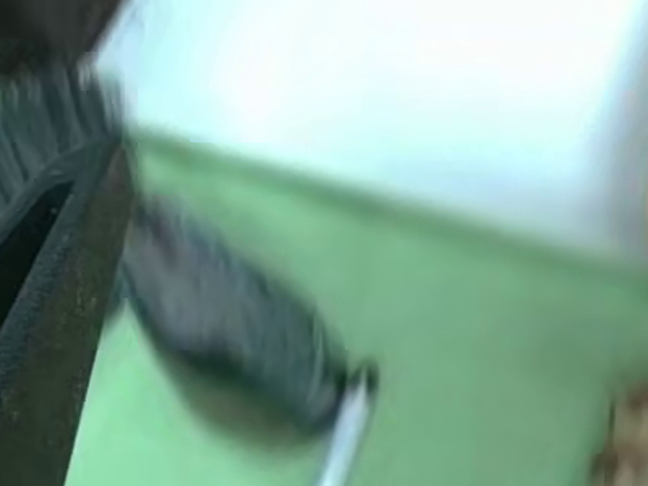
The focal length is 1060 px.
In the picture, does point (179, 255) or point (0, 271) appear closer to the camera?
point (0, 271)

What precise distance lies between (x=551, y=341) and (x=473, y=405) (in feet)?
0.105

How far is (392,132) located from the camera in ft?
1.261

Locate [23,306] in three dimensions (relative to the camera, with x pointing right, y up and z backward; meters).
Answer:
(-0.028, -0.006, -0.103)

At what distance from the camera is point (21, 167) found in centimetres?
33.4

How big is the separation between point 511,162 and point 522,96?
0.103 feet

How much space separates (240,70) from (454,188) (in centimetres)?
10.7

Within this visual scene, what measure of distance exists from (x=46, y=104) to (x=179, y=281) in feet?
0.289

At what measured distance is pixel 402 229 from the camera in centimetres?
35.6

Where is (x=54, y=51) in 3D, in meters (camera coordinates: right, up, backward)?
(-0.103, 0.074, -0.412)

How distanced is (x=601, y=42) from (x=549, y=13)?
25 millimetres

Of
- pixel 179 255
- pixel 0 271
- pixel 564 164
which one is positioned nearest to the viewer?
pixel 0 271

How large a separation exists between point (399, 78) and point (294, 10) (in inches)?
2.38

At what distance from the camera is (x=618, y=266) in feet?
1.083

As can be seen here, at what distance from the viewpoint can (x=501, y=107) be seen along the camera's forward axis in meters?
0.381

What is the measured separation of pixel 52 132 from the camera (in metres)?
0.335

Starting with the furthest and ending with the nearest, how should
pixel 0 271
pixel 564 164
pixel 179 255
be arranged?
pixel 564 164 > pixel 179 255 > pixel 0 271

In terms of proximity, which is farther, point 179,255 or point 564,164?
point 564,164

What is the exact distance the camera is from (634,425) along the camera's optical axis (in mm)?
270

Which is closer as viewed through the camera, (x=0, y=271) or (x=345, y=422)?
(x=0, y=271)

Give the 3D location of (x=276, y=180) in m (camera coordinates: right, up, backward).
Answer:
(-0.016, 0.022, -0.378)

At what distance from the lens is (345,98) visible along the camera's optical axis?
0.398 metres

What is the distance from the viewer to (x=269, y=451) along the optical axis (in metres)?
0.334
